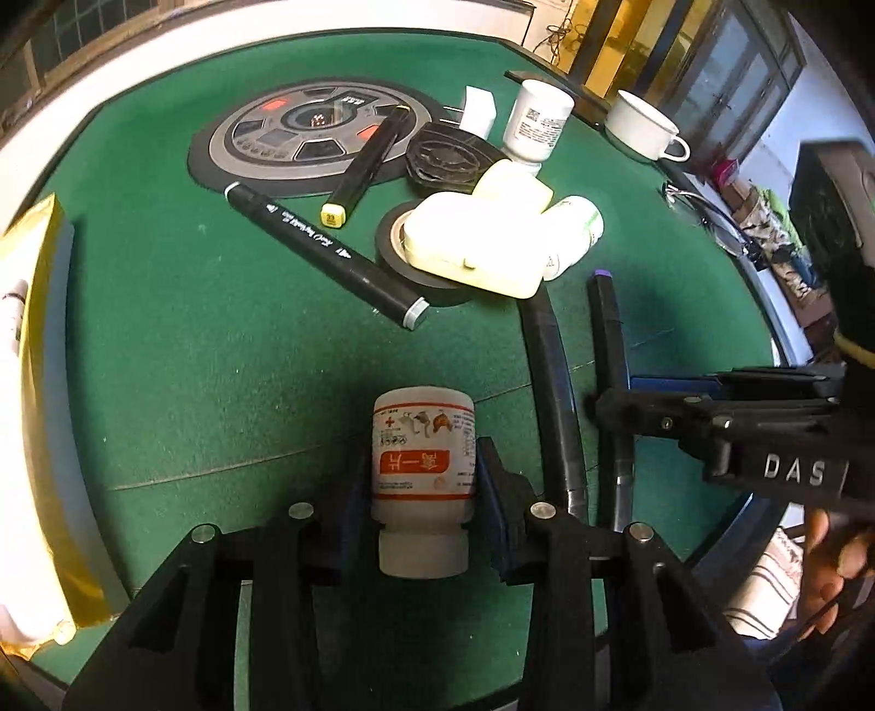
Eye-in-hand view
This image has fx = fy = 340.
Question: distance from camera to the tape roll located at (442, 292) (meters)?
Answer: 0.147 meters.

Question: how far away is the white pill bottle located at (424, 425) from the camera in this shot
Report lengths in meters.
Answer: 0.096 meters.

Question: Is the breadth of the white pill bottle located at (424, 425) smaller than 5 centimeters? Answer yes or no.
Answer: Yes.

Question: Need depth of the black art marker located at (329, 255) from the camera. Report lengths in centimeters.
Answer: 14.7 centimeters.

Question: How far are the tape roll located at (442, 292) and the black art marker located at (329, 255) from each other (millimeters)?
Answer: 55 millimeters.

